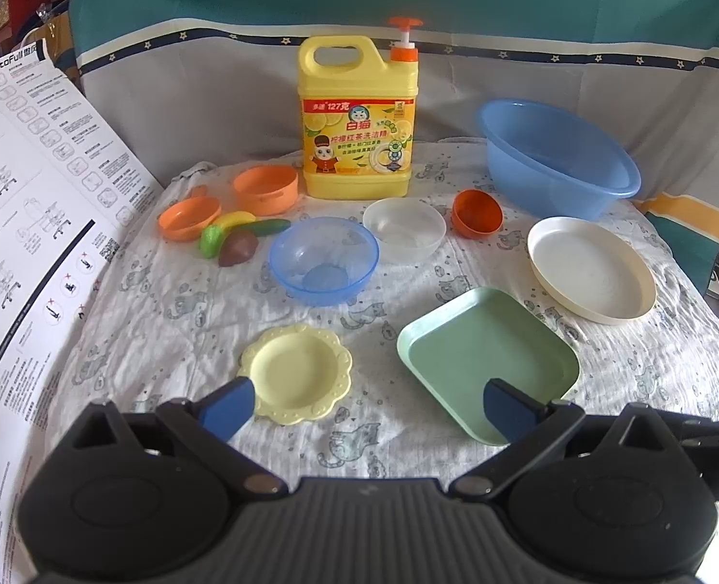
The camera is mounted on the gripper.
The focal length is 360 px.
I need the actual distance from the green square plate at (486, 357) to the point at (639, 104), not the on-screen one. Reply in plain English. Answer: Measured point to point, the green square plate at (486, 357) and the point at (639, 104) are 58.9 centimetres apart.
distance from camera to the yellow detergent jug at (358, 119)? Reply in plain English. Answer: Measured from the camera, the yellow detergent jug at (358, 119) is 40.6 centimetres away.
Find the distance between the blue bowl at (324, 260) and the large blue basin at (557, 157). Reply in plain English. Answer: Going straight from the blue bowl at (324, 260) to the large blue basin at (557, 157) covers 47.8 centimetres.
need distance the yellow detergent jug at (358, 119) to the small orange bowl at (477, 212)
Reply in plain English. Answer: The estimated distance from the small orange bowl at (477, 212) to the yellow detergent jug at (358, 119) is 18.9 centimetres.
